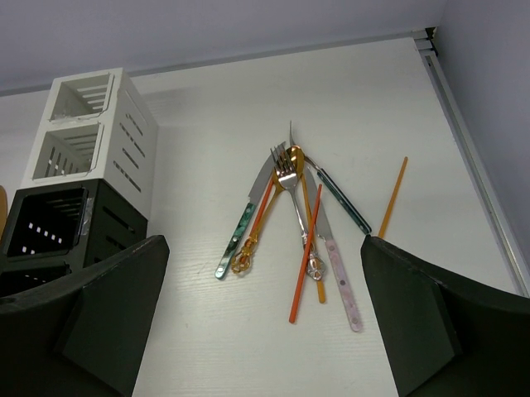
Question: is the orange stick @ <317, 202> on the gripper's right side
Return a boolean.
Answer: true

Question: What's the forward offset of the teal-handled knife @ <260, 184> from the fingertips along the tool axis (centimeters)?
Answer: approx. 25.2 centimeters

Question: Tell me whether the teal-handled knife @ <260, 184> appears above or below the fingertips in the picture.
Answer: above

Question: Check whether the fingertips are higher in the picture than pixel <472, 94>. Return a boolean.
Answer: false

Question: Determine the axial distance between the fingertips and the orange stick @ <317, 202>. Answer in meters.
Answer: approx. 0.212 meters

